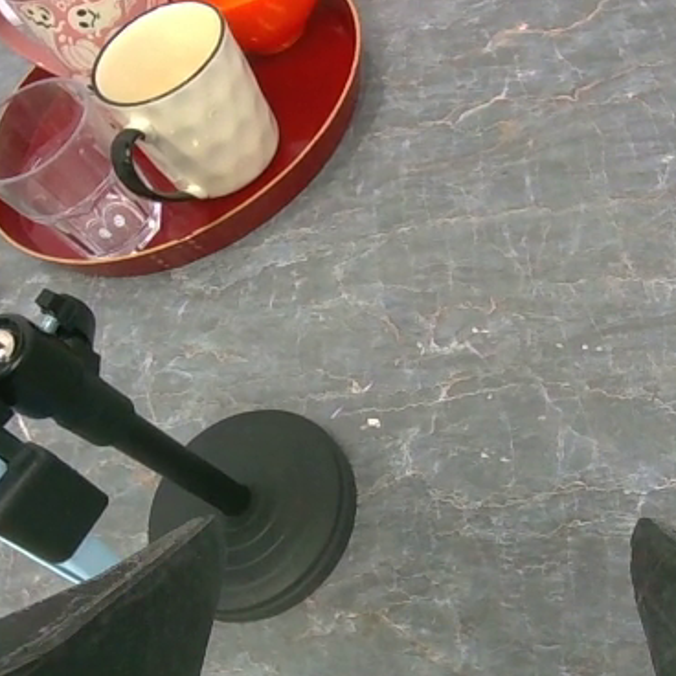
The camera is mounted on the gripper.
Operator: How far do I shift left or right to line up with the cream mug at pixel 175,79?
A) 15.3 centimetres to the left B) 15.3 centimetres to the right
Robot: A)
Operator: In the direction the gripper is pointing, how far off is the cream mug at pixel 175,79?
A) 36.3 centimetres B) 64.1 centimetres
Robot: A)
